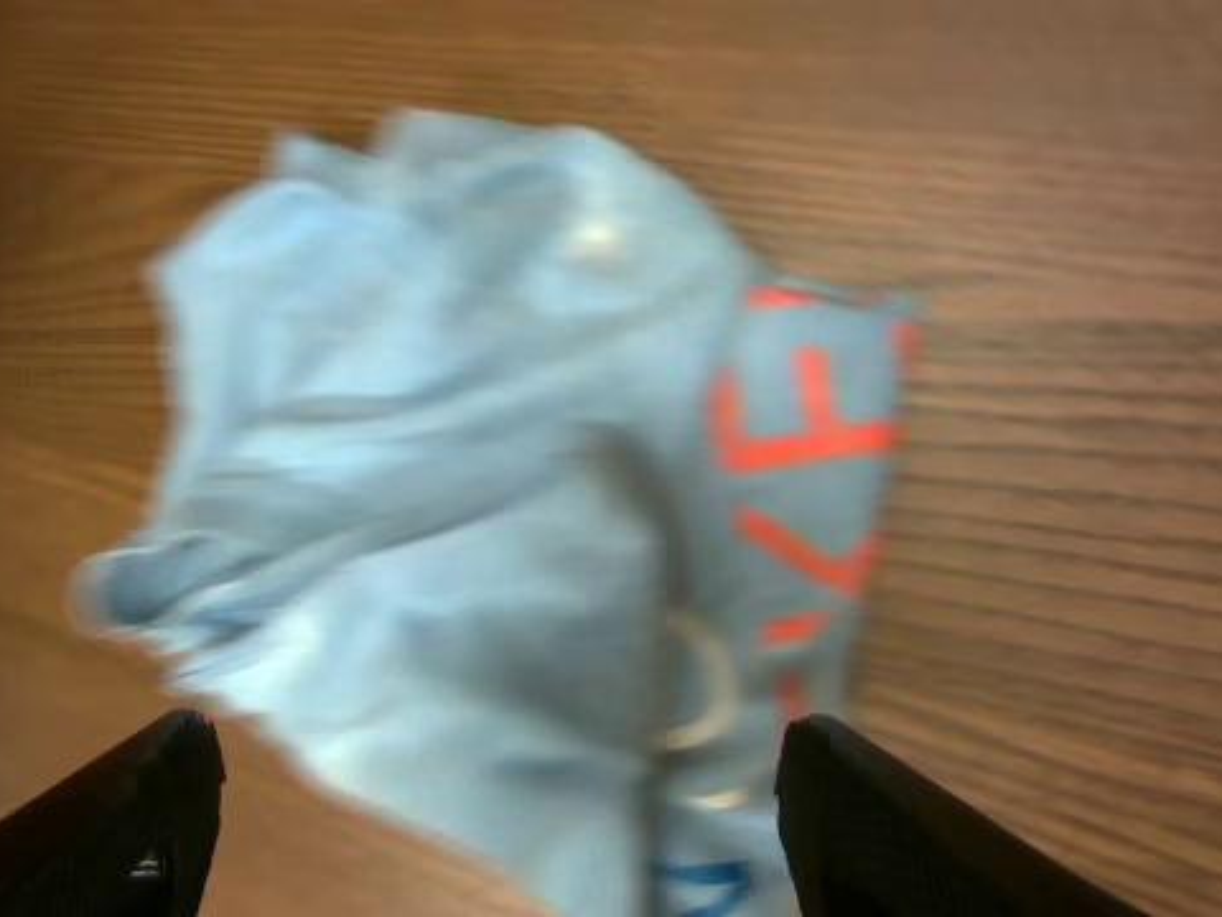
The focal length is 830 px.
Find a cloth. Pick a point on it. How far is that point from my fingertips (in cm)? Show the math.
Where the fingertips would meet: pixel (494, 759), depth ≈ 9.5 cm
Cloth: pixel (490, 352), depth ≈ 24.7 cm
Forward = object depth − fingertip depth = 24.7 − 9.5 = 15.2 cm
Right of the fingertips ≈ -0.2 cm
Down from the fingertips ≈ -6.5 cm
Distance = √(forward² + right² + down²) = √(15.2² + (-0.2)² + (-6.5)²) = 16.5 cm
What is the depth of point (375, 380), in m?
0.260
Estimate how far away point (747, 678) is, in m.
0.231
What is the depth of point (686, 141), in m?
0.250
